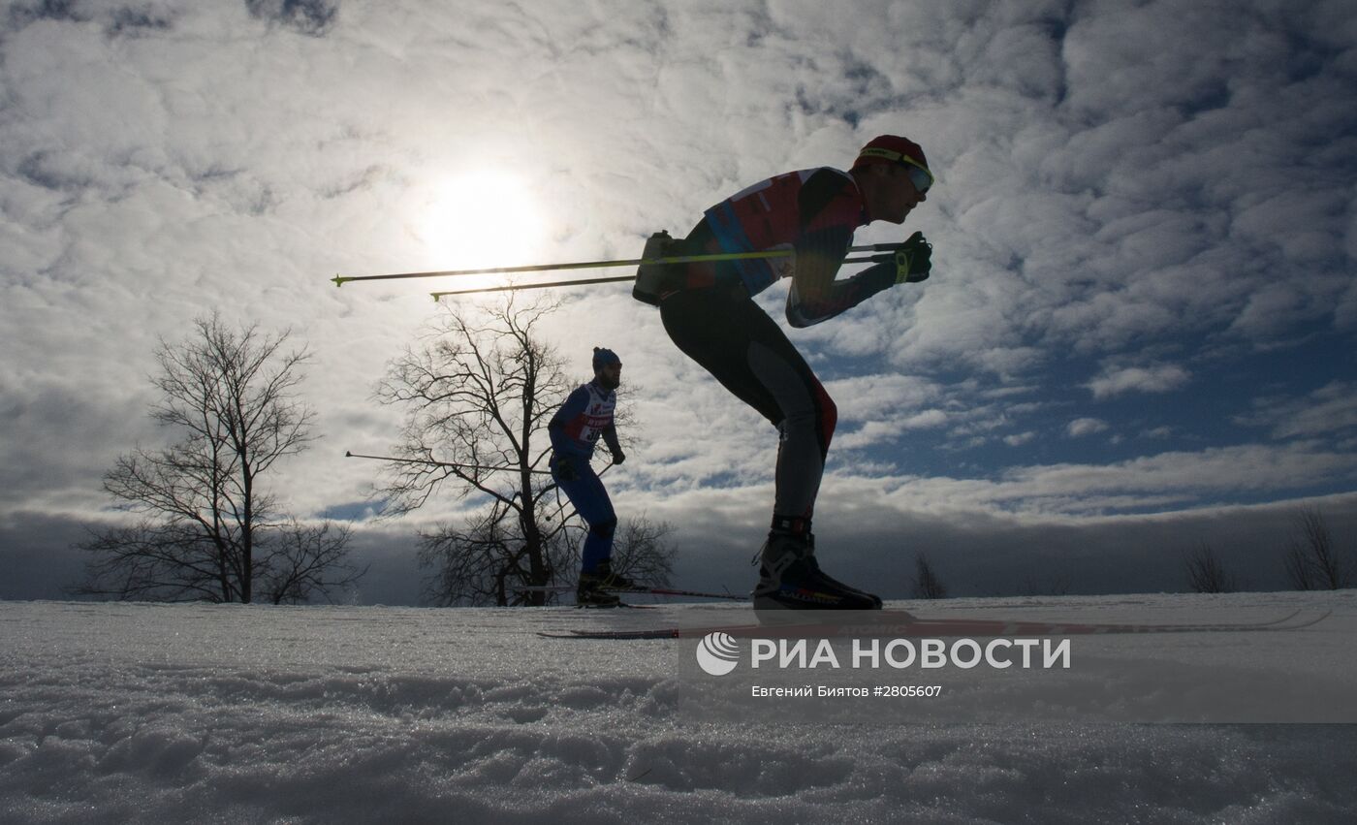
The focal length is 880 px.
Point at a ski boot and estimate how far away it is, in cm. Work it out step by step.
Position in the image: (801, 578)
Edges: (759, 556), (878, 610)
Size in the image = sqrt((878 - 759)^2 + (610 - 556)^2) = 131 px
True size: about 31.9 cm
Depth = focal length * true size / size in the image = 880 * 31.9 / 131 = 214.3 cm
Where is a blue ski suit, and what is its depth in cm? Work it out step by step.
Position in the image: (577, 468)
Edges: (581, 386), (593, 571)
Size in the image = sqrt((593 - 581)^2 + (571 - 386)^2) = 185 px
True size: about 104.3 cm
Depth = focal length * true size / size in the image = 880 * 104.3 / 185 = 496.1 cm
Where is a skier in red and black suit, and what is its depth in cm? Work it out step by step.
Position in the image: (813, 299)
Edges: (764, 608), (809, 173)
Size in the image = sqrt((809 - 764)^2 + (608 - 173)^2) = 437 px
True size: about 117.5 cm
Depth = focal length * true size / size in the image = 880 * 117.5 / 437 = 236.6 cm
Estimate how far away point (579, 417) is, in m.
5.00
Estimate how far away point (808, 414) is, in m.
2.28
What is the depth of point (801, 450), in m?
2.25
